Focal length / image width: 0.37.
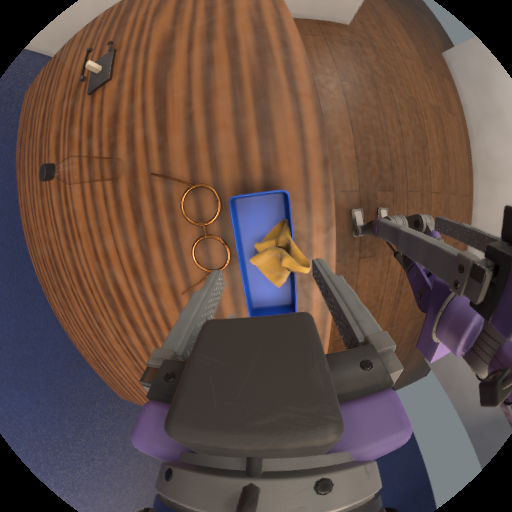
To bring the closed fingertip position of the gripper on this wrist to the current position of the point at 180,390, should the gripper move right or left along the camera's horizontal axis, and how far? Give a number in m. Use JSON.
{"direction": "left", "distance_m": 0.025}

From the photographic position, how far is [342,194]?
1.001m

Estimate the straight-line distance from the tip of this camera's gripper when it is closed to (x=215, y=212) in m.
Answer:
0.219

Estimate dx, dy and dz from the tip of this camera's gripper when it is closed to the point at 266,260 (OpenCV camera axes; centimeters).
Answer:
(1.0, -0.7, 19.1)

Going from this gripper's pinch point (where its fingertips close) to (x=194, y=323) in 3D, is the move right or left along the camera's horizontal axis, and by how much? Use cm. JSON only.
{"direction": "left", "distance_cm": 4.5}

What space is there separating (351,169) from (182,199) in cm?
102.5

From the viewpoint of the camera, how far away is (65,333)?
0.600m

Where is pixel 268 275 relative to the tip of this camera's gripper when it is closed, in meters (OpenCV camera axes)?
(0.015, 0.024, 0.212)

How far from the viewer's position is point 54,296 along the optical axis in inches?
19.04

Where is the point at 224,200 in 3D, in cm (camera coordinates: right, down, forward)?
(-5.8, -10.3, 33.5)

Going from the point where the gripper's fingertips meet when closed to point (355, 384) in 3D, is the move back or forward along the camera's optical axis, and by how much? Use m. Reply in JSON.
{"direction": "back", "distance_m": 0.127}

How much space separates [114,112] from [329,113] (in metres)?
1.078

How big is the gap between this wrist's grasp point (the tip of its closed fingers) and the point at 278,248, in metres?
0.169

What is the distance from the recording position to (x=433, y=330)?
29.8 cm

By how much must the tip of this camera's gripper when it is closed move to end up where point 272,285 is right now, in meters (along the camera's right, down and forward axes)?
(0.024, 0.047, 0.223)

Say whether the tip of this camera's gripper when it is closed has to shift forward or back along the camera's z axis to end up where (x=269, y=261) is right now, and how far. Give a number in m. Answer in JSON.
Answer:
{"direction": "forward", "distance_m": 0.192}

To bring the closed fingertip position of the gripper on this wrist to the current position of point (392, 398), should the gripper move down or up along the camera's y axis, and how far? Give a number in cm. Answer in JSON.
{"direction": "down", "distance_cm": 2.5}

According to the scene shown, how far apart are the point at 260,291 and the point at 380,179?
43.63 inches

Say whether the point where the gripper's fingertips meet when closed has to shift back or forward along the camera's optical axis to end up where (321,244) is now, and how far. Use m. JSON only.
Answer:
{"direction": "forward", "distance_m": 0.190}

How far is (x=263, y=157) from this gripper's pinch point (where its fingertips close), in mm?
235
